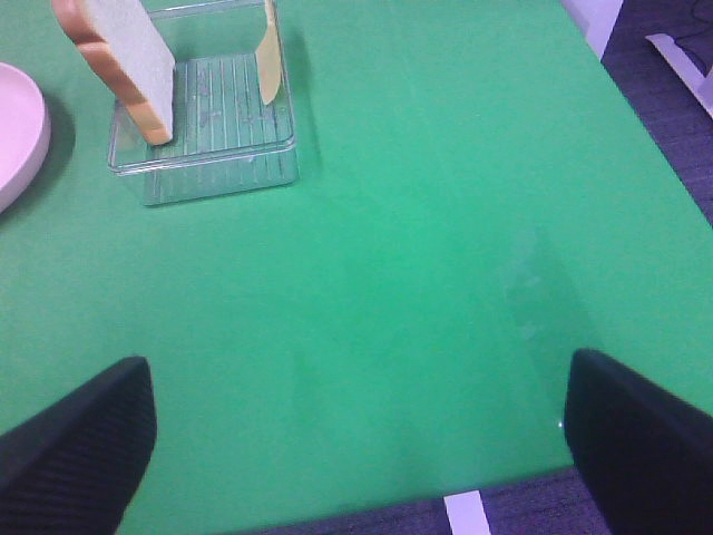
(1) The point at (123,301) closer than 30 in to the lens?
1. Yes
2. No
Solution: 1. Yes
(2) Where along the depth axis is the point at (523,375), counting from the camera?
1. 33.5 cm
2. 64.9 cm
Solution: 1. 33.5 cm
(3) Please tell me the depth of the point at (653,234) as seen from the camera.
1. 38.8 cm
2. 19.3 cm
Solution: 1. 38.8 cm
